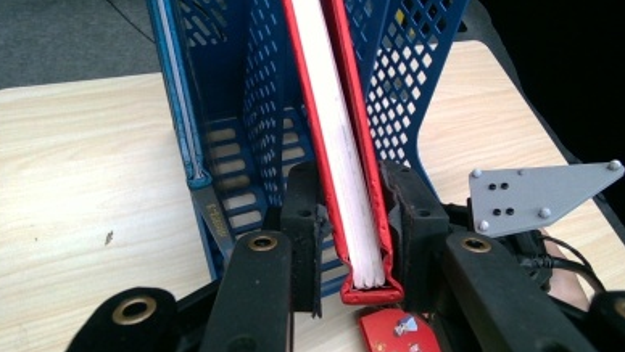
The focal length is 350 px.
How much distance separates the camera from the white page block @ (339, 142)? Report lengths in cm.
9.0 cm.
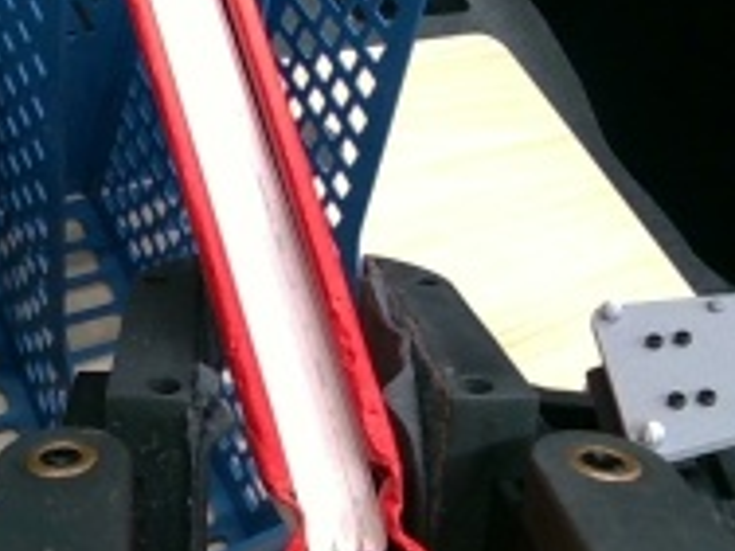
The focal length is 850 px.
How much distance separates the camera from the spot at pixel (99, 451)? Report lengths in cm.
6.9 cm.
